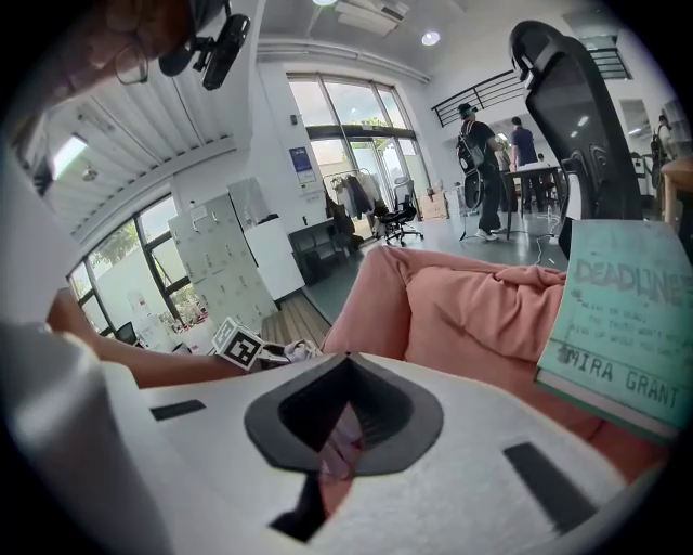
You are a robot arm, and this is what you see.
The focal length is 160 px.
Q: In this image, which is closer: the spot at 286,236 or the spot at 447,169?
A: It looks like the spot at 286,236 is nearer.
Q: In this image, which is closer: the spot at 292,162 or the spot at 447,336?
A: It looks like the spot at 447,336 is nearer.
Q: In this image, which is closer: the spot at 308,328 or the spot at 299,163?
A: It looks like the spot at 308,328 is nearer.
Q: Report the depth value at the spot at 416,154. I need it in feet.
A: Approximately 13.3 feet.
